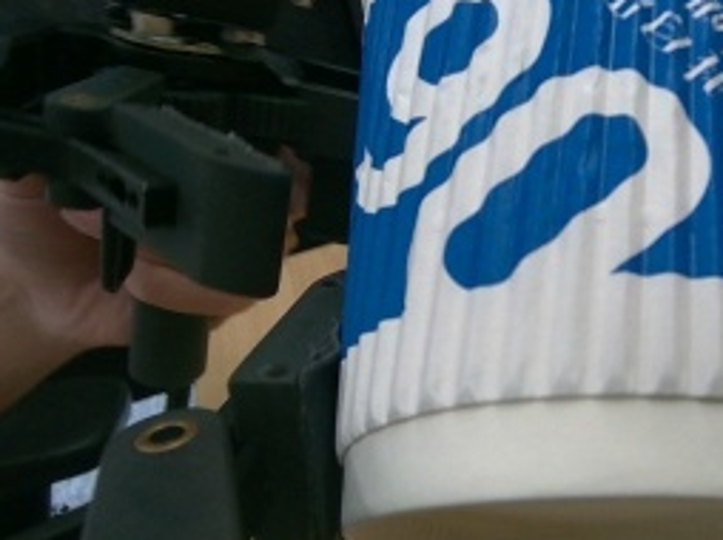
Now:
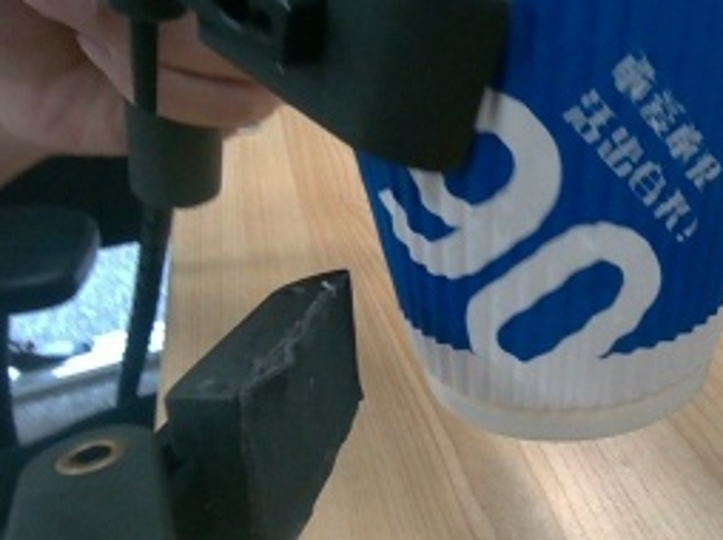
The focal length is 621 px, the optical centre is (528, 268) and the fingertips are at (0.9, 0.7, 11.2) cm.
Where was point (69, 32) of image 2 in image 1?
[95, 244]
